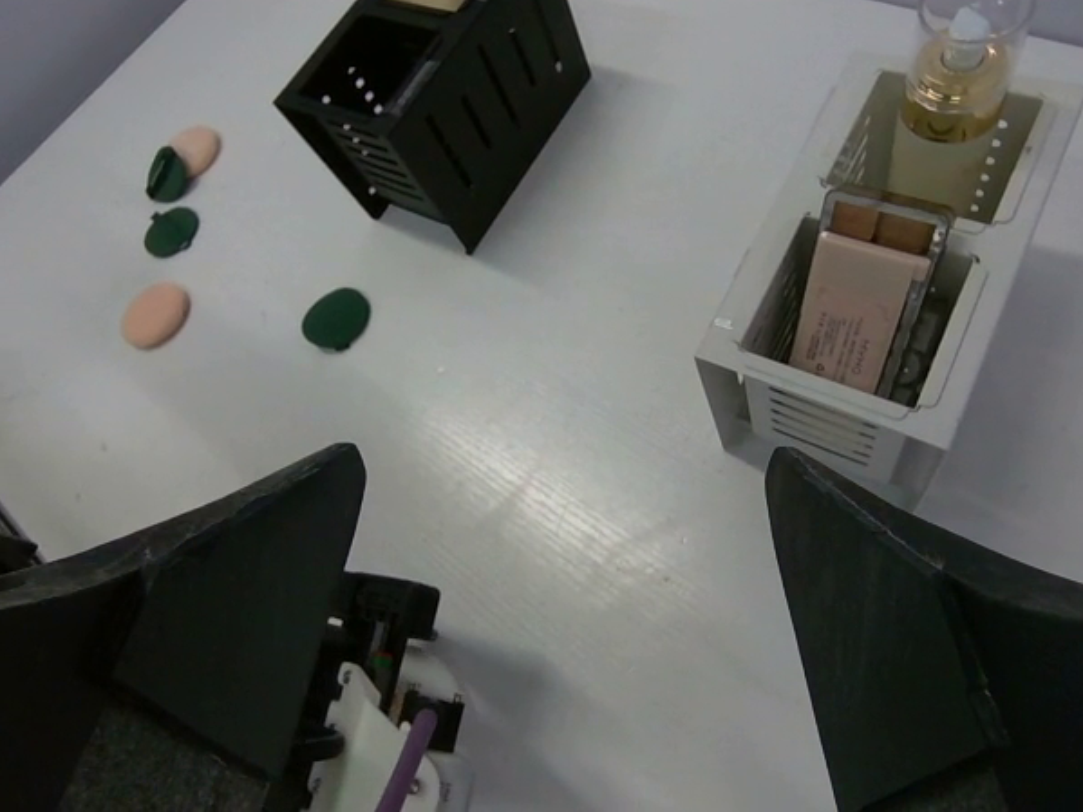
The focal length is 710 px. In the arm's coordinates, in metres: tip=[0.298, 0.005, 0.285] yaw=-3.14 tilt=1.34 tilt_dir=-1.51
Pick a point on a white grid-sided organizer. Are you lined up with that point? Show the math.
White grid-sided organizer: pixel (888, 445)
Going straight down, the gripper lands at: (697, 625)
Gap right in the image ≈ 0.095 m
Gap up in the image ≈ 0.059 m
Image right, in the arm's axes = (cos(yaw), sin(yaw)) = (cos(-3.14), sin(-3.14)) = (-1.000, -0.002)
Image up, in the arm's axes = (-sin(yaw), cos(yaw)) = (0.002, -1.000)
Move = gap right × image right + gap up × image up = 0.095 × (-1.000, -0.002) + 0.059 × (0.002, -1.000) = (-0.095, -0.059) m
Goal = tip + move = (0.298, 0.005) + (-0.095, -0.059) = (0.203, -0.054) m
Length of the move = √((-0.095)² + (-0.059)²) = 0.112 m
Lined up (within 0.02 m)? 0.112 ≥ 0.02, so no
